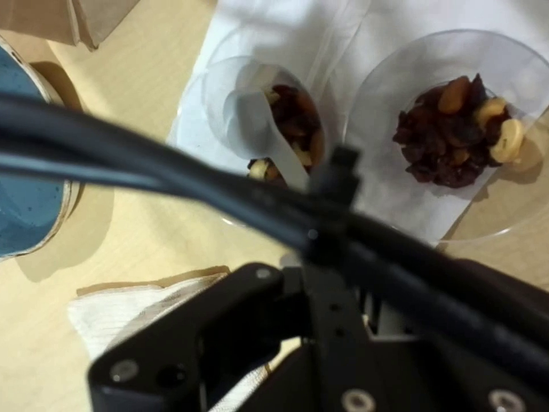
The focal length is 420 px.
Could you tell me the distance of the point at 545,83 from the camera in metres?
0.218

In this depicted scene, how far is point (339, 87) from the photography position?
0.259m

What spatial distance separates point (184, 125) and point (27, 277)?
26.3cm

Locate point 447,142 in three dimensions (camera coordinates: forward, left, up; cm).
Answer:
(22.9, -9.2, 3.4)

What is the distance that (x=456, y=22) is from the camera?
0.745 ft

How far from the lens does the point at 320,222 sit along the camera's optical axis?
9.3 cm

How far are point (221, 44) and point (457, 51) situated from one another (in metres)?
0.147

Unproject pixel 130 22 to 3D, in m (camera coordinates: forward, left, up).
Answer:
(0.309, 0.107, 0.137)

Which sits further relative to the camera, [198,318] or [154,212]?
[154,212]

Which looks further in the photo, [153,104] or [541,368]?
[153,104]

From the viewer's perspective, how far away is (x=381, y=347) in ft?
0.307

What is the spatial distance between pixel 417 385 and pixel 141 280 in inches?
12.37

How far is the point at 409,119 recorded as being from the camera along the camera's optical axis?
235 millimetres

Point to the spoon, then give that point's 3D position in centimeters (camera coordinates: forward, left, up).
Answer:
(261, 129), at (23.2, 0.8, 4.3)

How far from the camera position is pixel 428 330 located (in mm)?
92

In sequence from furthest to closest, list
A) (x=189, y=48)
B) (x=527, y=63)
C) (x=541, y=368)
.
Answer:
(x=189, y=48)
(x=527, y=63)
(x=541, y=368)

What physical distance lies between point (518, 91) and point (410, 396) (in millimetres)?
198

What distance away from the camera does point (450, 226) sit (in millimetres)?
251
